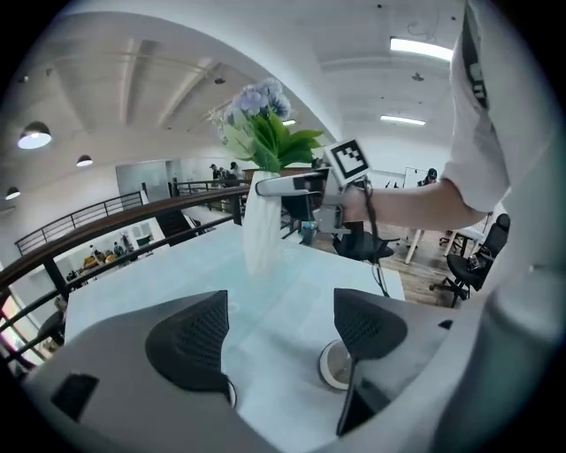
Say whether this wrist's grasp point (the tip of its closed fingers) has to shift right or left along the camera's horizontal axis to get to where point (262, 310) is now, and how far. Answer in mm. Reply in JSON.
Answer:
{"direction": "left", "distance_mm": 65}

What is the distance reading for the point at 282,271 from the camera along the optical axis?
0.51 meters

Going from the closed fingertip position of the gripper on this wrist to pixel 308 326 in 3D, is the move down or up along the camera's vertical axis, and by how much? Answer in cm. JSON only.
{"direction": "down", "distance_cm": 20.4}

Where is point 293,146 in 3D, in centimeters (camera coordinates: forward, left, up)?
(22.2, -2.0, 14.7)

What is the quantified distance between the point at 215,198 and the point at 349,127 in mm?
5583

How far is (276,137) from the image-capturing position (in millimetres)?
204

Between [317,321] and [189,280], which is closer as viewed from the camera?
[317,321]

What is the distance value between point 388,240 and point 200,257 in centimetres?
148.6

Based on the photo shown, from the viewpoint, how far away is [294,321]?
311 millimetres

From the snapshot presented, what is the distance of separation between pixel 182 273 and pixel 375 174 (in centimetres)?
594.2

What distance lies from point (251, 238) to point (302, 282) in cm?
29.4

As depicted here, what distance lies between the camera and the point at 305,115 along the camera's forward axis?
1986 mm

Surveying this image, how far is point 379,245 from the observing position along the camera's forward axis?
1.13m

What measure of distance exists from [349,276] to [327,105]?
11.795 feet

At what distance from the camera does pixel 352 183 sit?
219 millimetres

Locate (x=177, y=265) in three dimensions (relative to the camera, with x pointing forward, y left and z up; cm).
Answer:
(47.9, 45.2, -16.8)

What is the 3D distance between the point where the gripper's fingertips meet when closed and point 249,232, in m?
0.16

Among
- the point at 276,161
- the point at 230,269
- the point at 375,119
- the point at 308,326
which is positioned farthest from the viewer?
the point at 375,119

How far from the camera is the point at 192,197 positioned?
2.474 feet

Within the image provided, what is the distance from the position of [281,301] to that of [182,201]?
30.92 inches

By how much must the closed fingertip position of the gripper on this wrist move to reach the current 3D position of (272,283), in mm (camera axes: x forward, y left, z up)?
(331, 41, -142)

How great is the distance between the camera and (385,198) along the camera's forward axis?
225 mm

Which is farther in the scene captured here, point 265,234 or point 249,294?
point 249,294

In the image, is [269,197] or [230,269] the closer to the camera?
[269,197]

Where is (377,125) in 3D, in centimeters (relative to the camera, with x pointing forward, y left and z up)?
(351.2, -339.2, 365.4)

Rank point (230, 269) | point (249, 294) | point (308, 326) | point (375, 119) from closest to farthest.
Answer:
point (308, 326) < point (249, 294) < point (230, 269) < point (375, 119)

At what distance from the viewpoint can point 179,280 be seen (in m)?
0.41
